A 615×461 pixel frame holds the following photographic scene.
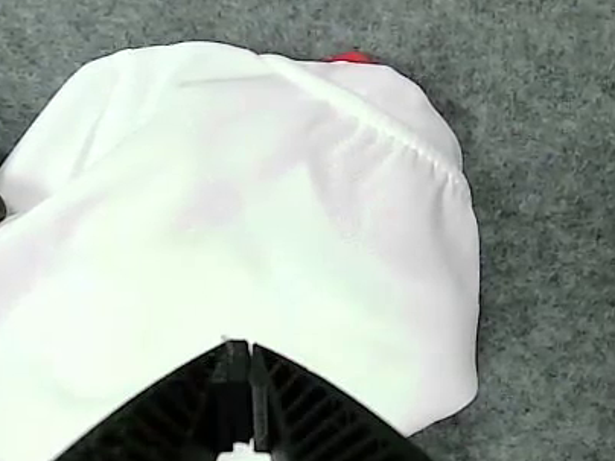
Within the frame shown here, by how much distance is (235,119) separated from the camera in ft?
0.717

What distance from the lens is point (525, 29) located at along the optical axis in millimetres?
248

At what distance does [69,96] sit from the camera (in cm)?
24.2

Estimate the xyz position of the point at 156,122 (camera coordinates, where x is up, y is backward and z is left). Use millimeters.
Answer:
(35, -222, 49)

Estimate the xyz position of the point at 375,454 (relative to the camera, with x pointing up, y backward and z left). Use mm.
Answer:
(-31, -96, -9)

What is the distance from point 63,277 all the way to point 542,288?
0.532 ft

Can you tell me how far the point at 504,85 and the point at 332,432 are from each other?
17.9 centimetres

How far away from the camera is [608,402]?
0.246m

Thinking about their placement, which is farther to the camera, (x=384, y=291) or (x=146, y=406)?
(x=384, y=291)

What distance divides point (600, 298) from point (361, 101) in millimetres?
109

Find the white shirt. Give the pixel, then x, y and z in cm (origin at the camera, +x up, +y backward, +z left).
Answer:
(250, 210), at (0.6, -20.8, 1.7)

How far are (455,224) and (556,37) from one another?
0.083 metres

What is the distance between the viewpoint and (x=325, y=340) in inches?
7.87

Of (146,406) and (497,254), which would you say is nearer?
(146,406)

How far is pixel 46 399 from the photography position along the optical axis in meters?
0.205

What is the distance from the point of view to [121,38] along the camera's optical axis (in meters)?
0.251

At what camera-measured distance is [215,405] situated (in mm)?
115
